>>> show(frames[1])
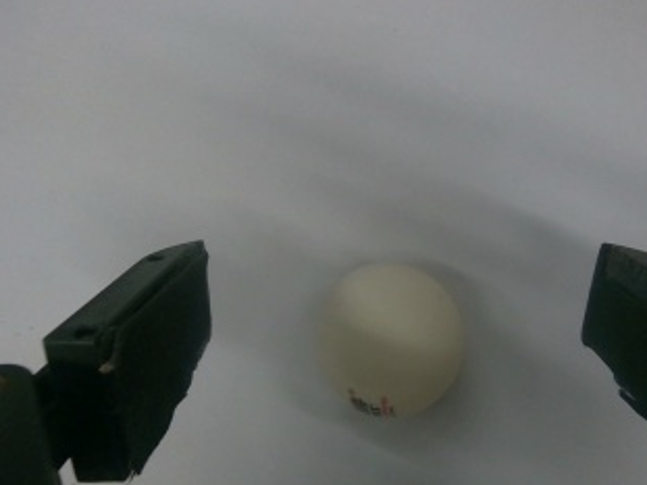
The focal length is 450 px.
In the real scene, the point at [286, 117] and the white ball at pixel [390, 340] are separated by 94mm, point to point.
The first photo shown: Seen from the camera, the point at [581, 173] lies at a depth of 153mm.
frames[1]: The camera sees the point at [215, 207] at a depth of 157mm.
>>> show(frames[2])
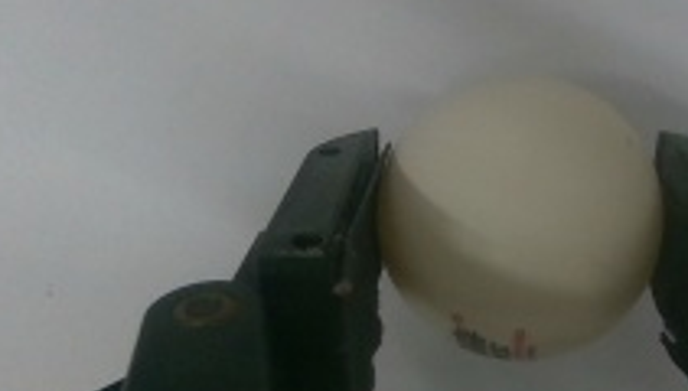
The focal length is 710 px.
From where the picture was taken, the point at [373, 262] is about 92mm away.
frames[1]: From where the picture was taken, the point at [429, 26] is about 170mm away.
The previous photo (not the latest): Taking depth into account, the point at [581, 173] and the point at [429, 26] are 79mm apart.
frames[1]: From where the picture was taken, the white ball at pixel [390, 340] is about 107mm away.
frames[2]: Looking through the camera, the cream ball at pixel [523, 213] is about 82mm away.
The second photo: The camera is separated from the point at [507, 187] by 83mm.
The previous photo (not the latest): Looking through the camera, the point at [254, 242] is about 153mm away.
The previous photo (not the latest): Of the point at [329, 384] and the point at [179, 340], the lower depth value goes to the point at [179, 340].
